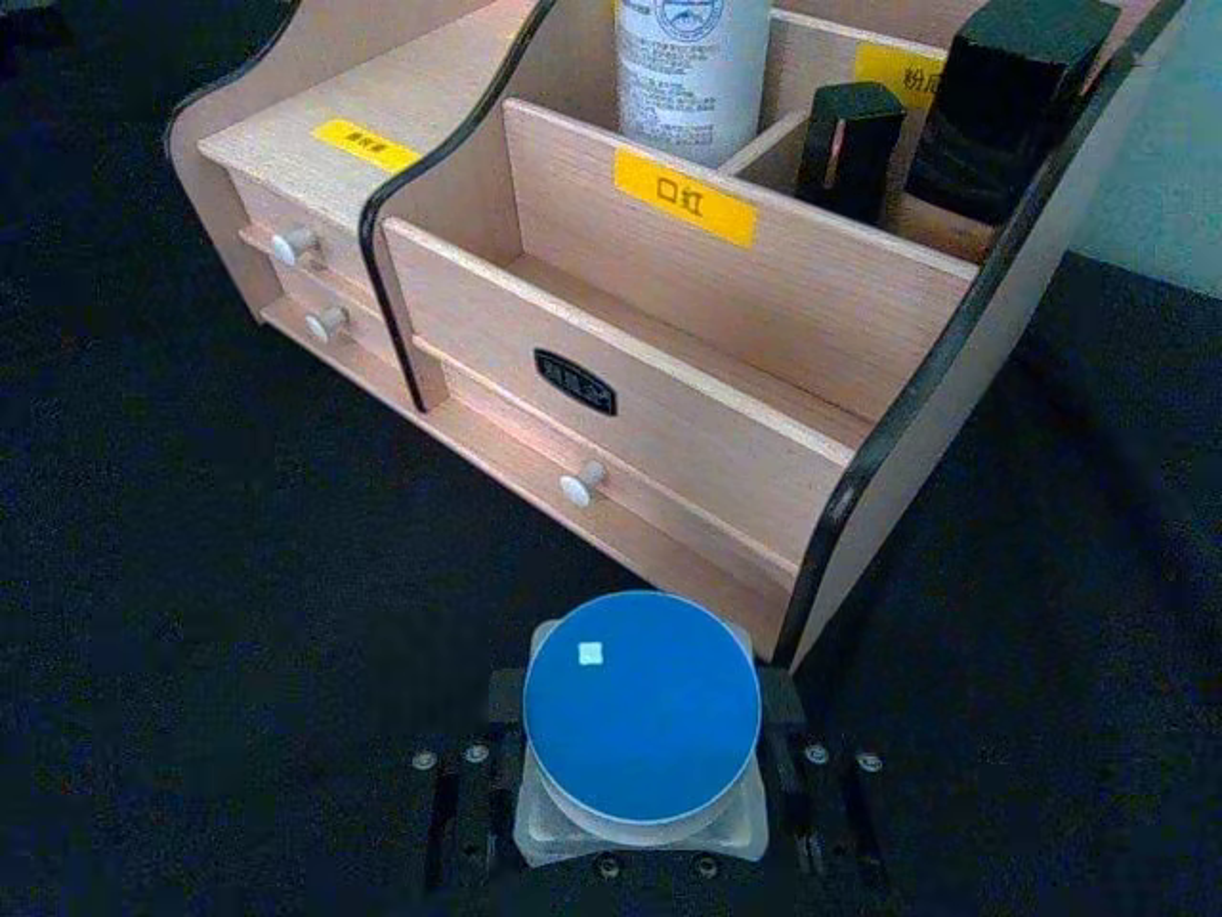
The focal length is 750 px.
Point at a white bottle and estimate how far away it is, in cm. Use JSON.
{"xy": [692, 65], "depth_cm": 21.1}
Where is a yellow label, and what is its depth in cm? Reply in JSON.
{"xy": [686, 197], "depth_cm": 21.9}
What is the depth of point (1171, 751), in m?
0.206
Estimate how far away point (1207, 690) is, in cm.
21.5
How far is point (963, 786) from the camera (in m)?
0.204
